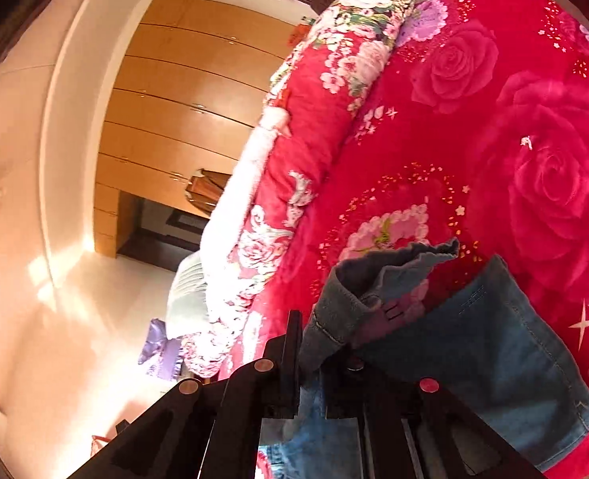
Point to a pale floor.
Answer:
[81,338]

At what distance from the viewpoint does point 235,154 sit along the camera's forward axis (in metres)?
2.465

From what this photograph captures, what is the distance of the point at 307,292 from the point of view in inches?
20.57

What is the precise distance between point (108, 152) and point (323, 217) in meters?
2.802

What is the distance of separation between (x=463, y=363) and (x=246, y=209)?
619 mm

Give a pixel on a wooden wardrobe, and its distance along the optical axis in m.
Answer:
(180, 99), 1.980 m

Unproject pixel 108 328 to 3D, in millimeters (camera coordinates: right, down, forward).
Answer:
(-2054, 933, 1960)

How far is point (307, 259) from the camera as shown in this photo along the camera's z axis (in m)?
0.572

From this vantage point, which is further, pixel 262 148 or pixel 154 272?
pixel 154 272

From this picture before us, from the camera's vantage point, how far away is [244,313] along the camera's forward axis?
877 mm

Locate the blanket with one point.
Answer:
(538, 178)

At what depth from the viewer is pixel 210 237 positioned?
0.796 metres

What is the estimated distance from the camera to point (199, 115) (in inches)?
83.57

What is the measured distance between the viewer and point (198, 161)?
2411mm

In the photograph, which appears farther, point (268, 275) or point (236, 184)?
point (268, 275)

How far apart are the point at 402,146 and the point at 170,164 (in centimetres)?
260.4

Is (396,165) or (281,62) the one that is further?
(281,62)

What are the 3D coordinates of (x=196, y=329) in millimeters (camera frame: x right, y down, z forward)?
(-462, 413, 1019)

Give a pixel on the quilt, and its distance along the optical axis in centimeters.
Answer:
(307, 139), 53.9 centimeters

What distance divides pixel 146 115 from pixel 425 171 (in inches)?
105.86

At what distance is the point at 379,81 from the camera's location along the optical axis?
0.499 m

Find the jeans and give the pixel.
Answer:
[478,346]
